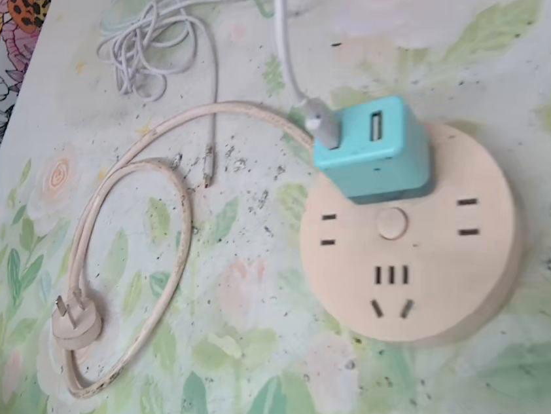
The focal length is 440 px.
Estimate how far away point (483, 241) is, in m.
0.18
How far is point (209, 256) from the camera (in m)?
0.31
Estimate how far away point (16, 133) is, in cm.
57.8
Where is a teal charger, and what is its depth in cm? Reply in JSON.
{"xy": [376, 150], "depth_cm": 17.5}
